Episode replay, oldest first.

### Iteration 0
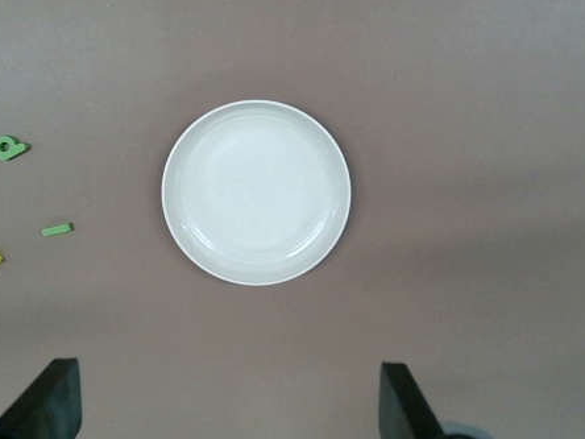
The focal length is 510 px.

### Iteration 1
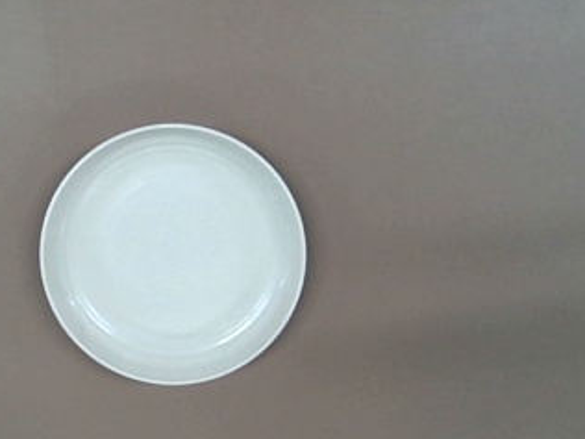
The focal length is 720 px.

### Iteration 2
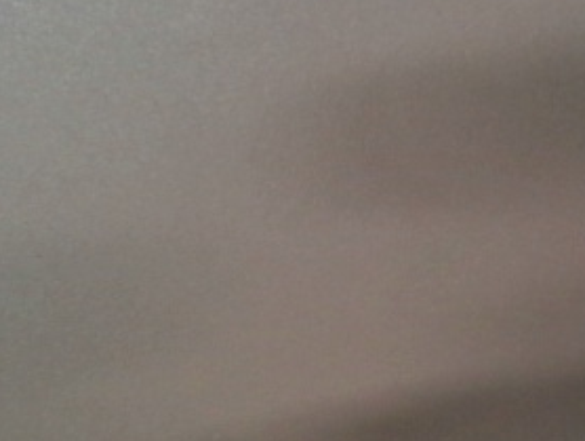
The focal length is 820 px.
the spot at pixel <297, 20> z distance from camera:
18.4 cm
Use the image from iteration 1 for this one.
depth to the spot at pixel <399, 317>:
58.0 cm
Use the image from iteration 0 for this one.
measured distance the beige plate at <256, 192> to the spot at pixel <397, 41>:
21.7 cm
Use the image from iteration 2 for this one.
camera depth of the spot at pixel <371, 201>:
19.1 cm
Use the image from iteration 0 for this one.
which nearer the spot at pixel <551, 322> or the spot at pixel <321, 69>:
the spot at pixel <321, 69>
